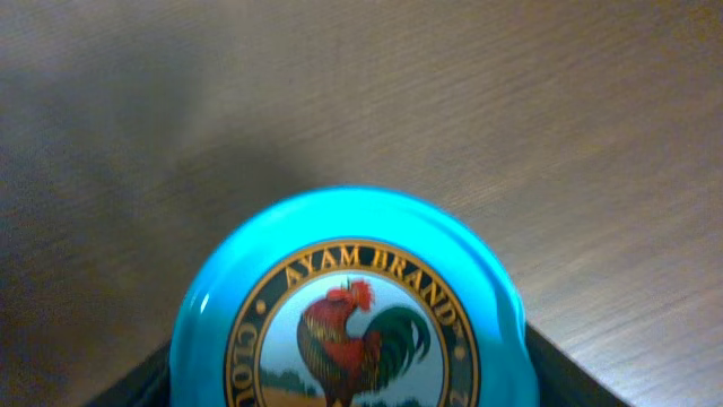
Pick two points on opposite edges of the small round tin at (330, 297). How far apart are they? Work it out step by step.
Real size ≈ 6.3 cm
Endpoints: (186, 297), (517, 297)
Size in pixels = 517 - 186 = 331 px
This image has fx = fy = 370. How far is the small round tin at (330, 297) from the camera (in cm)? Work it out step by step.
Depth = focal length × real size / size in pixels = 370 × 6.3 / 331 = 7.0 cm
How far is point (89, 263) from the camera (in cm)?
15.7
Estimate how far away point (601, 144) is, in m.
0.162
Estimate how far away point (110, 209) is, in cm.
16.2
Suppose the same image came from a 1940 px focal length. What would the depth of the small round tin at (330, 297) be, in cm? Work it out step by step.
Depth = focal length × real size / size in pixels = 1940 × 6.3 / 331 = 36.9 cm
